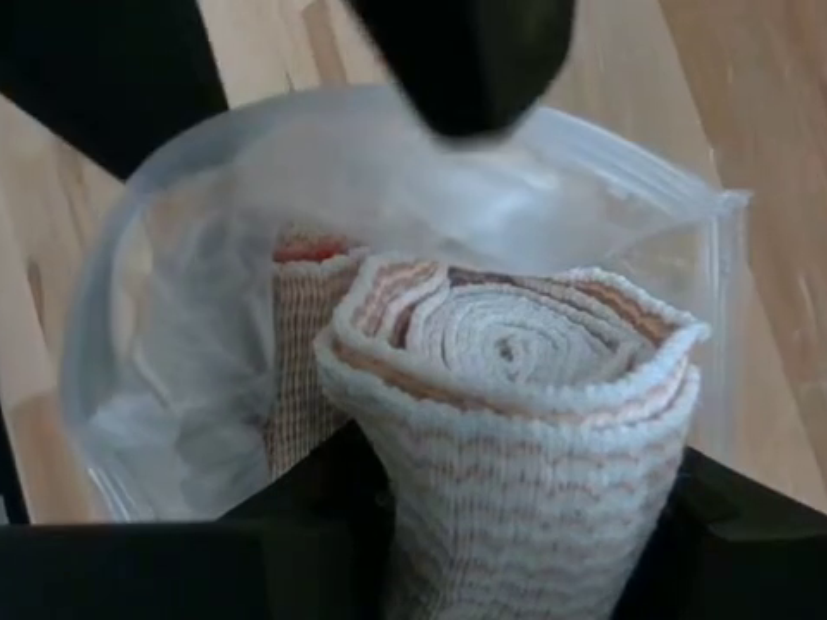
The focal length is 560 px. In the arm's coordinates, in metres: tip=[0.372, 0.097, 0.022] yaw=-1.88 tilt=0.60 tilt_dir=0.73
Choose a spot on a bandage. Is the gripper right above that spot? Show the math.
Bandage: pixel (516, 429)
Where the gripper would land: (542, 382)
Offset right in the image ~ 0.024 m (as if seen from straight overhead; perspective puts the point's pixel left of the landing spot)
Offset up in the image ~ 0.010 m (as if seen from straight overhead; perspective puts the point's pixel below the landing spot)
Image right, in the arm's axes = (cos(yaw), sin(yaw)) = (cos(-1.88), sin(-1.88)) = (-0.304, -0.953)
Image up, in the arm's axes = (-sin(yaw), cos(yaw)) = (0.953, -0.304)
Move = offset right * image right + offset up * image up = 0.024 * (-0.304, -0.953) + 0.010 * (0.953, -0.304) = (0.002, -0.026) m
New position = tip + move = (0.372, 0.097) + (0.002, -0.026) = (0.374, 0.071) m
Distance to move = sqrt(0.002**2 + (-0.026)**2) = 0.026 m
Lined up (within 0.02 m)? 0.026 >= 0.02, so no
